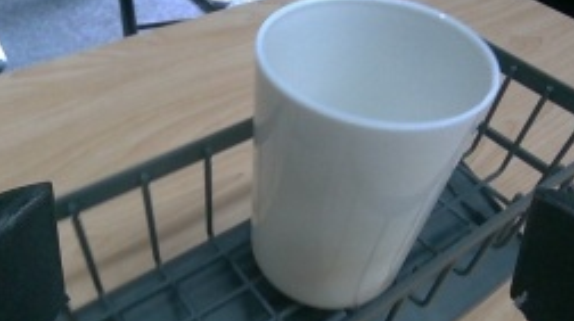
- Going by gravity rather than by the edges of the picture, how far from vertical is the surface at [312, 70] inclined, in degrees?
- 10°
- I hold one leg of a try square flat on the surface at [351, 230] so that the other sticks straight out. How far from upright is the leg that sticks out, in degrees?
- 89°
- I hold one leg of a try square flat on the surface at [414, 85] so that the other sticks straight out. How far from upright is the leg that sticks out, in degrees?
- 80°
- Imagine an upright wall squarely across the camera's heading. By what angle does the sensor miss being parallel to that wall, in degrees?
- 44°
